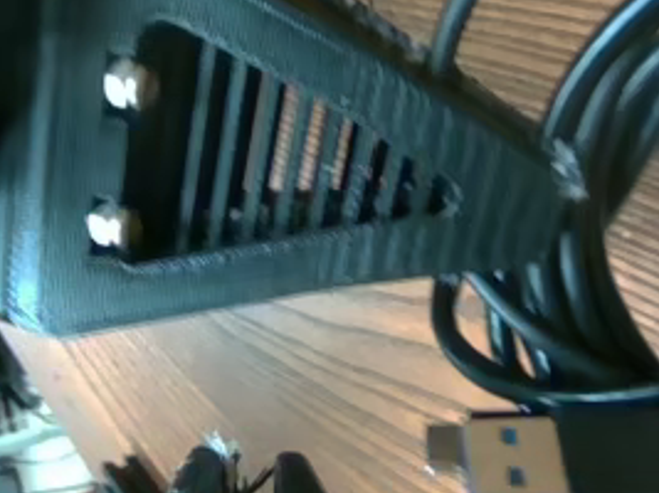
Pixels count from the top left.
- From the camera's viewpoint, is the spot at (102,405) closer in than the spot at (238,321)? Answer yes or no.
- no
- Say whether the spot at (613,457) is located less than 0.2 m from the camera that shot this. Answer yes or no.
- yes
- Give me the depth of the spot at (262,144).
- 0.114 m
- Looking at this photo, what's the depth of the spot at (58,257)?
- 0.115 m
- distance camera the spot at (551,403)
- 0.125 m
